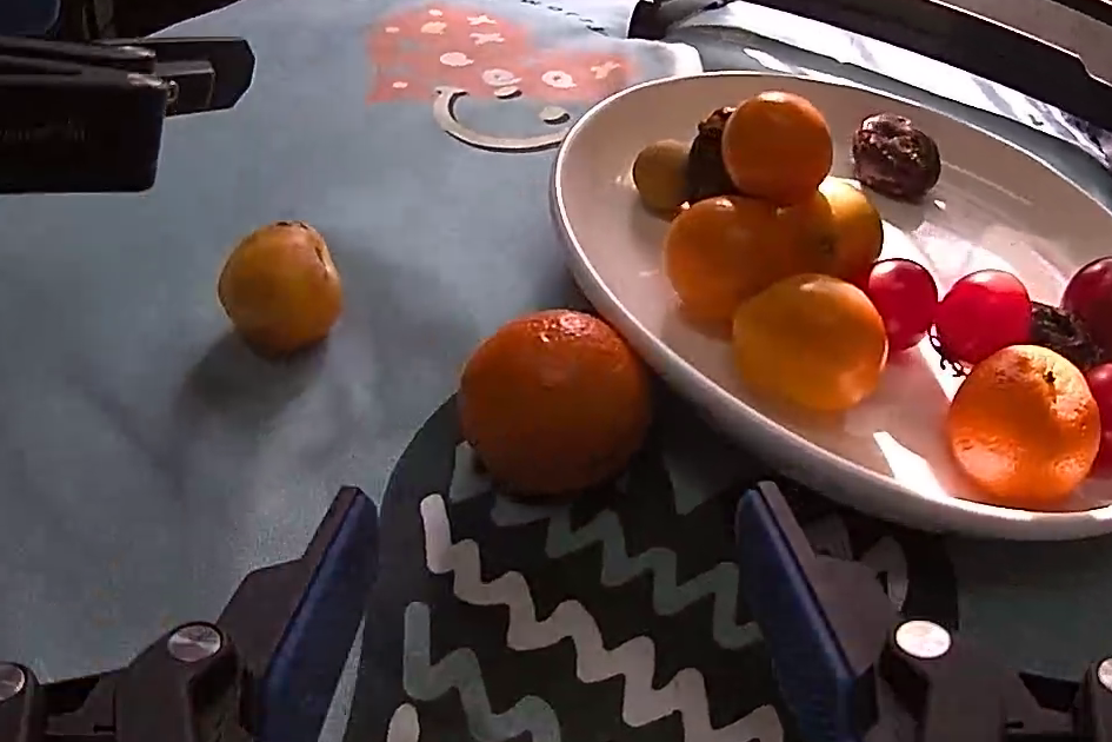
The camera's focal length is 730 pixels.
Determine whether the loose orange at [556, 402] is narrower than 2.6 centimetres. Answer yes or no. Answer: no
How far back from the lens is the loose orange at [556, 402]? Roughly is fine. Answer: roughly 0.16 metres
